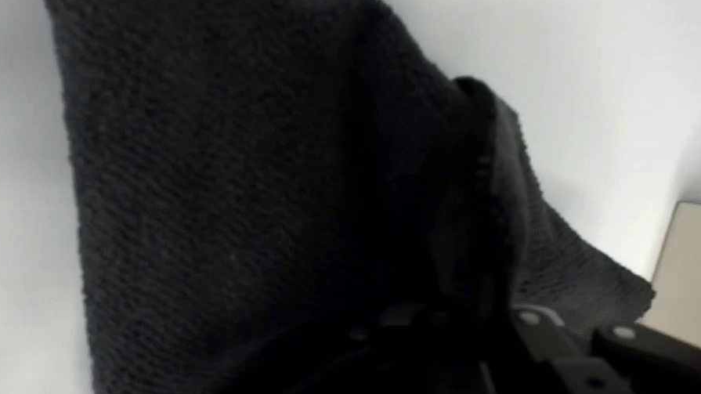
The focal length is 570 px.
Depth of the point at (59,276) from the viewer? approximately 13.7 cm
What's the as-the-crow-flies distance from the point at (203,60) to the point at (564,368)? approximately 9.7 cm
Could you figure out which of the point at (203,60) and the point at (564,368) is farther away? the point at (203,60)
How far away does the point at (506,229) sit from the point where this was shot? approximately 13.3 cm
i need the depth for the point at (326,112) approximately 14.1 cm
